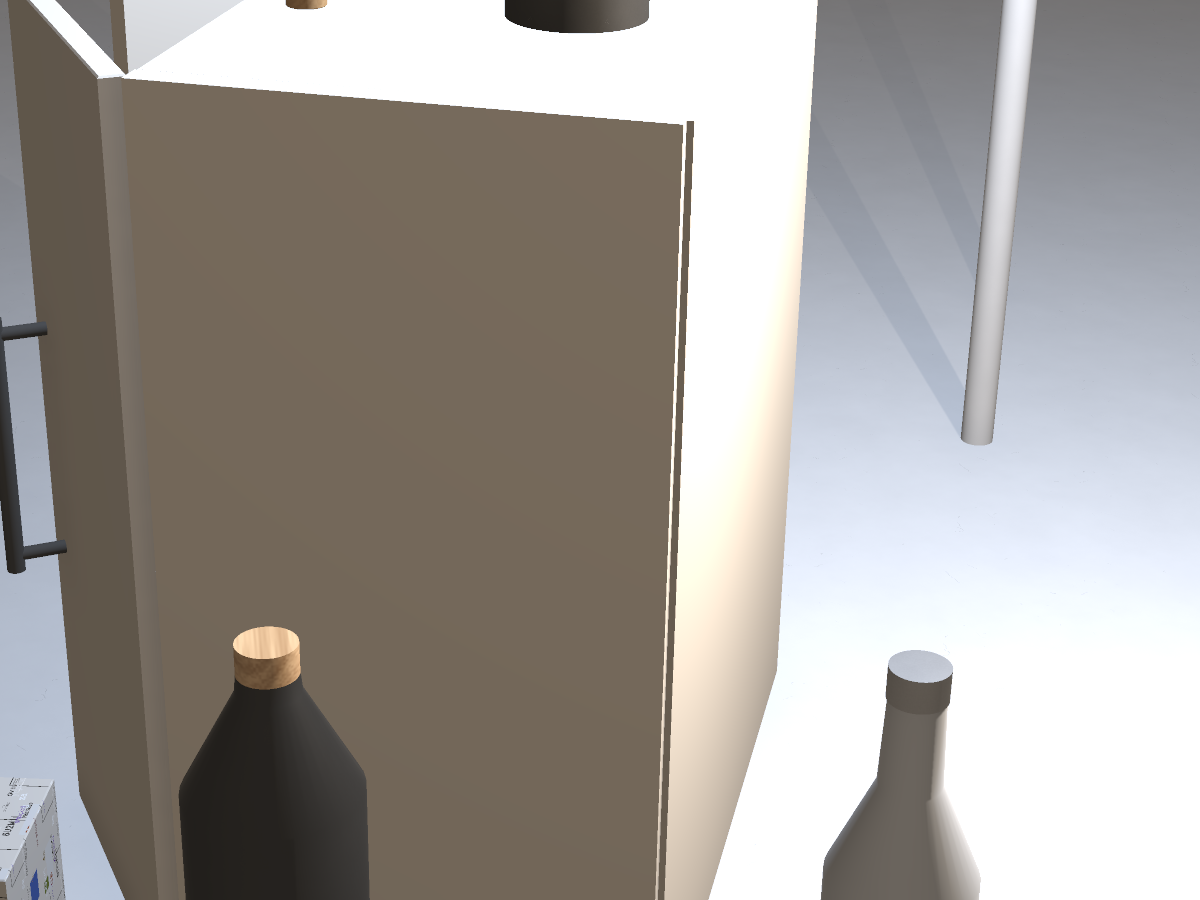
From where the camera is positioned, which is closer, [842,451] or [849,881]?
[849,881]

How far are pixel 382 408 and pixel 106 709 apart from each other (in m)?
0.331

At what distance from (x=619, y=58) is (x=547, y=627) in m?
0.284

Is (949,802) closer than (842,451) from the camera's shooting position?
Yes

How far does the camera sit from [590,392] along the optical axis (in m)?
1.078

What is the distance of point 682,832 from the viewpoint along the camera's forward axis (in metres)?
1.239

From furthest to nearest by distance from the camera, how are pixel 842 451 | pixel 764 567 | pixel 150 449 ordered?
pixel 842 451, pixel 764 567, pixel 150 449

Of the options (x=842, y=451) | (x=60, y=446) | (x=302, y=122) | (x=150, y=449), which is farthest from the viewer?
(x=842, y=451)

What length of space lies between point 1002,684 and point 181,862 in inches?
25.41

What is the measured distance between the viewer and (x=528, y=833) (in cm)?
119.0

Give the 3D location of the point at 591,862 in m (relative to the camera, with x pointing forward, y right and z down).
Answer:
(1.189, -0.004, 0.216)

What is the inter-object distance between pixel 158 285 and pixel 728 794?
1.739ft

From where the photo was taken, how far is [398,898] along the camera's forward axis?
1226 mm

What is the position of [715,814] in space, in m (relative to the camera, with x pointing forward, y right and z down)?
(1.375, 0.070, 0.221)

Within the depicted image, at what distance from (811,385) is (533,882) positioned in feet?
3.241

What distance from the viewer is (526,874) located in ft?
3.941

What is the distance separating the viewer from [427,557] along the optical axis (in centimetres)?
113.5

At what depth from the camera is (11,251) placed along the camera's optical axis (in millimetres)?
2403

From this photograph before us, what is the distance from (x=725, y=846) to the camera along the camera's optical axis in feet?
4.721

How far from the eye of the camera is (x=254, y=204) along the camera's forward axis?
3.529ft

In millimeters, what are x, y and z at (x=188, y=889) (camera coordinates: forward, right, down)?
(1073, -194, 208)
